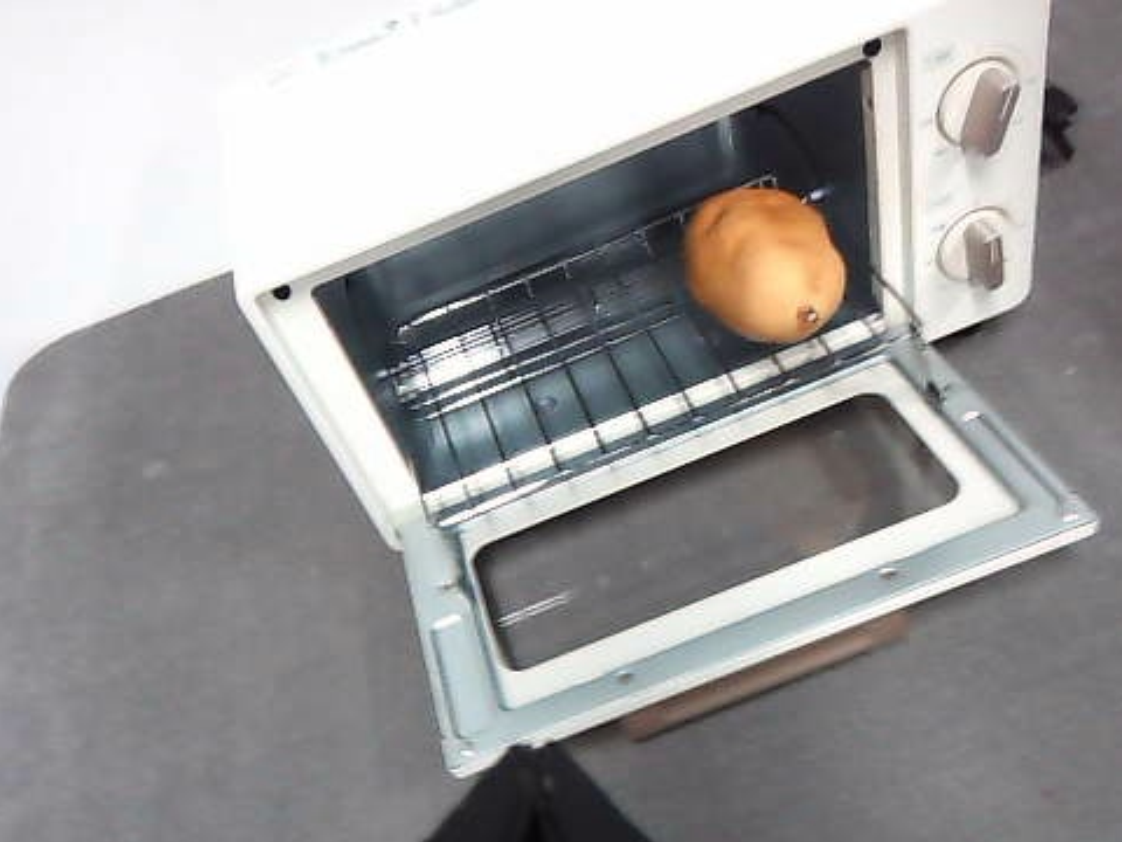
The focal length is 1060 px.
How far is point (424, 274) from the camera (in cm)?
66.4
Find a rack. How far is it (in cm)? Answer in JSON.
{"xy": [545, 375], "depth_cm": 61.1}
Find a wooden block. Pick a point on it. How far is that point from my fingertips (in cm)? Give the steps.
Where the fingertips would meet: pixel (542, 817), depth ≈ 12.3 cm
Wooden block: pixel (674, 712), depth ≈ 48.2 cm
Forward = object depth - fingertip depth = 48.2 - 12.3 = 35.9 cm
Right of the fingertips ≈ 6.3 cm
Down from the fingertips ≈ 3.9 cm
Total distance = sqrt(forward^2 + right^2 + down^2) = sqrt(35.9^2 + 6.3^2 + 3.9^2) = 36.7 cm
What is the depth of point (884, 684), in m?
0.473
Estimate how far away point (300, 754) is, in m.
0.542
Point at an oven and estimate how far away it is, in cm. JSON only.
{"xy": [639, 501], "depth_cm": 58.3}
